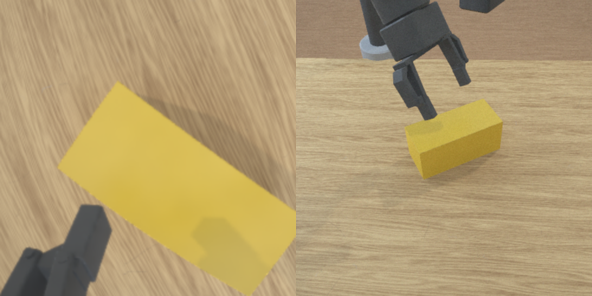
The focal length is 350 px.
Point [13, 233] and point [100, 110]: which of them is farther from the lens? point [13, 233]
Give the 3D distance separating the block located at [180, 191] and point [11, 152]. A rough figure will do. approx. 147 mm
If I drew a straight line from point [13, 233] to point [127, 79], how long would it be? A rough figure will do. approx. 154 mm
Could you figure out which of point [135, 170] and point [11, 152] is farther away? point [11, 152]
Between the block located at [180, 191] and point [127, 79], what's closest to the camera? the block located at [180, 191]
